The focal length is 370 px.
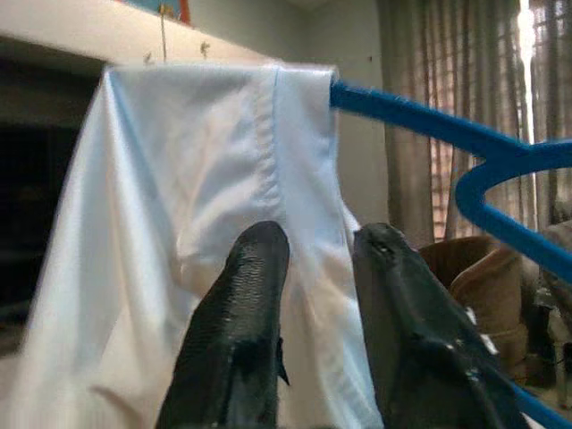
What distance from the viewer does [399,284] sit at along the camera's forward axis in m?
0.066

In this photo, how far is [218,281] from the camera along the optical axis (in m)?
0.074

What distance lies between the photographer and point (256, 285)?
0.216ft

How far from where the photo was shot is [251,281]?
0.067 metres

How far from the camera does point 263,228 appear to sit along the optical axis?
0.311 feet

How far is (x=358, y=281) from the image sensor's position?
88mm

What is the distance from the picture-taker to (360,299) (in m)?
0.088

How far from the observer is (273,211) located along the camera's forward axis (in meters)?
0.145

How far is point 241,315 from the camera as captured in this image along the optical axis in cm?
5.9
